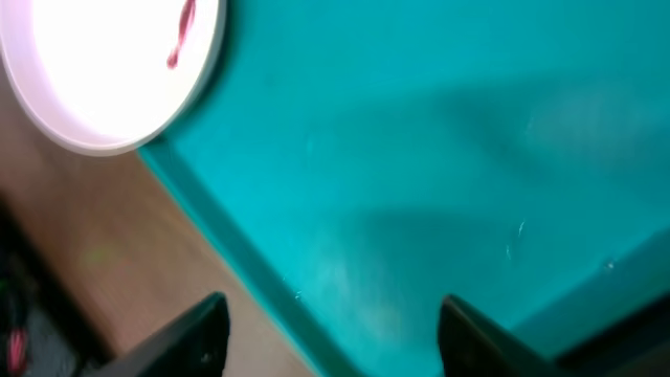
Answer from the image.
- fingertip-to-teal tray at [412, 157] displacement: Right: 2 inches, then up: 0 inches, then forward: 4 inches.
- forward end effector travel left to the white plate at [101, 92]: 7 inches.
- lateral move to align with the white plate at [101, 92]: Left: 7 inches.
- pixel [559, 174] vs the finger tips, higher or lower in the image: Higher.
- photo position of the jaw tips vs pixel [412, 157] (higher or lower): Lower.
